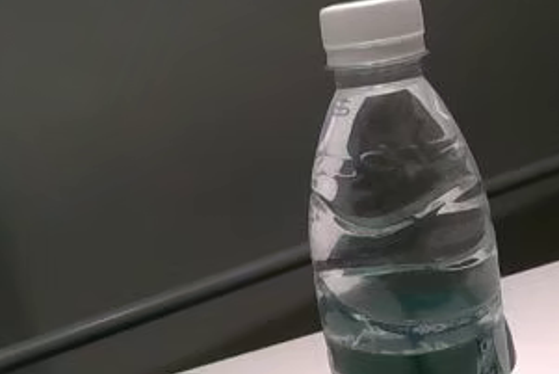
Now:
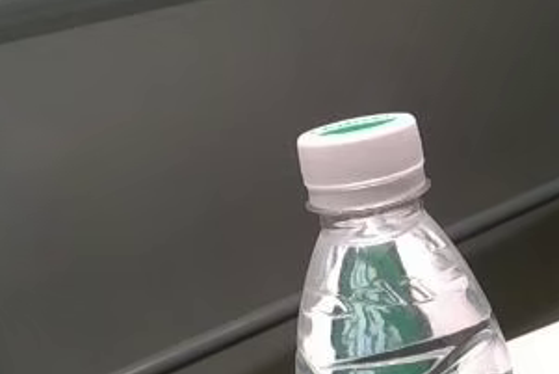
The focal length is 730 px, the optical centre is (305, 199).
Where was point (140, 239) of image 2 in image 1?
[164, 184]
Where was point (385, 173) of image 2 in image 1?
[390, 35]
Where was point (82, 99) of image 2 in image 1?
[117, 46]
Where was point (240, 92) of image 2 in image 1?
[267, 49]
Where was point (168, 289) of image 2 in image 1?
[188, 234]
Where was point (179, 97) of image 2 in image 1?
[208, 51]
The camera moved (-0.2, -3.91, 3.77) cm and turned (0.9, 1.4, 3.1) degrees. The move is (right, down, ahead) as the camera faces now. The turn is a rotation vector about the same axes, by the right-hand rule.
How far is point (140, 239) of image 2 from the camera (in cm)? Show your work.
Same point in image 1: (164, 184)
Lens distortion: small
Corrected for the turn = (164, 184) rotated by (-0.9, -1.4, -3.1) degrees = (145, 204)
Disparity in y = 204 - 239 = -35 px
Pixels from centre = 204 - 199 = 5 px
Depth = (focal length * move down - pixels from centre * move ahead) / disparity = (730 * (-3.91) - 5 * 3.77) / (-35) = (-2854.3 - 18.85) / (-35) = -2873.15 / (-35) = 82.1 cm
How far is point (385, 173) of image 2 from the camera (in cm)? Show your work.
Same point in image 1: (390, 35)
Lens distortion: small
Corrected for the turn = (390, 35) rotated by (-0.9, -1.4, -3.1) degrees = (363, 44)
Disparity in y = 44 - 173 = -129 px
Pixels from centre = 44 - 199 = -155 px
Depth = (focal length * move down - pixels from centre * move ahead) / disparity = (730 * (-3.91) - (-155) * 3.77) / (-129) = (-2854.3 - (-584.35)) / (-129) = -2269.95 / (-129) = 17.6 cm
